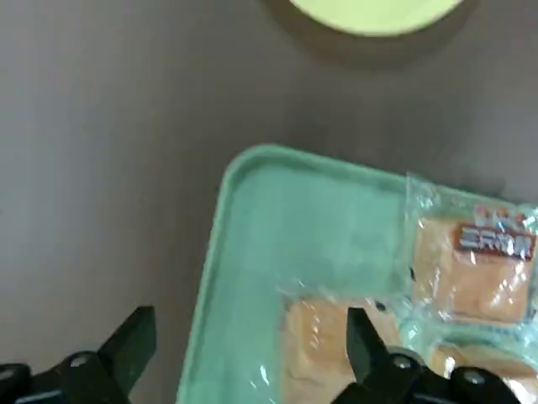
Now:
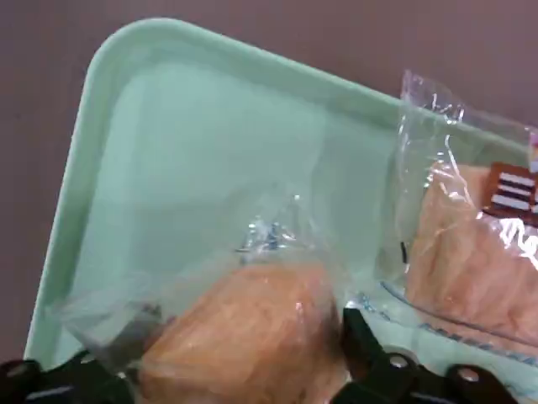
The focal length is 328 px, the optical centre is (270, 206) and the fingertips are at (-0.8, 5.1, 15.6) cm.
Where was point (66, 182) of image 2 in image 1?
[212, 255]
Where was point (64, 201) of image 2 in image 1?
[210, 265]
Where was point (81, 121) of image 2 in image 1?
[221, 216]
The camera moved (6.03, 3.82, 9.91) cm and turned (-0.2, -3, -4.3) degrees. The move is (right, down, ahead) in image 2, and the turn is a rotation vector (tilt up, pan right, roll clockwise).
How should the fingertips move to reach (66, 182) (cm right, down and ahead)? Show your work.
Same point in image 1: (212, 255)
Lens distortion: small
Without the rotation = (212, 255) rotated by (0.2, 3, 4.3) degrees = (226, 250)
Shift in x = 226 - 66 = 160 px
Pixels from centre = 226 - 270 = -44 px
Depth = (focal length × move right - pixels from centre × move ahead) / shift = (328 × 6.03 - (-44) × 9.91) / 160 = (1977.84 - (-436.04)) / 160 = 2413.88 / 160 = 15.1 cm
Right of the camera = (x - centre x) × depth / focal length = (66 - 270) × 15.1 / 328 = -9.4 cm
Down from the camera = (y - centre y) × depth / focal length = (182 - 206) × 15.1 / 328 = -1.1 cm
From the fingertips = (right, down, depth) - fingertips = (-9.4, -1.1, 15.1) - (-0.8, 5.1, 15.6) = (-8.6, -6.2, -0.5) cm
If I closed now, would that point be between the fingertips? no
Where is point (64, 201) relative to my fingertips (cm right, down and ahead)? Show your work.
Same point in image 1: (210, 265)
Lens distortion: small
Without the rotation = (210, 265) rotated by (0.2, 3, 4.3) degrees = (223, 259)
Shift in x = 223 - 64 = 159 px
Pixels from centre = 223 - 270 = -47 px
Depth = (focal length × move right - pixels from centre × move ahead) / shift = (328 × 6.03 - (-47) × 9.91) / 159 = (1977.84 - (-465.77)) / 159 = 2443.61 / 159 = 15.4 cm
Right of the camera = (x - centre x) × depth / focal length = (64 - 270) × 15.4 / 328 = -9.7 cm
Down from the camera = (y - centre y) × depth / focal length = (201 - 206) × 15.4 / 328 = -0.2 cm
From the fingertips = (right, down, depth) - fingertips = (-9.7, -0.2, 15.4) - (-0.8, 5.1, 15.6) = (-8.9, -5.3, -0.2) cm
If I closed now, would that point be between the fingertips? no
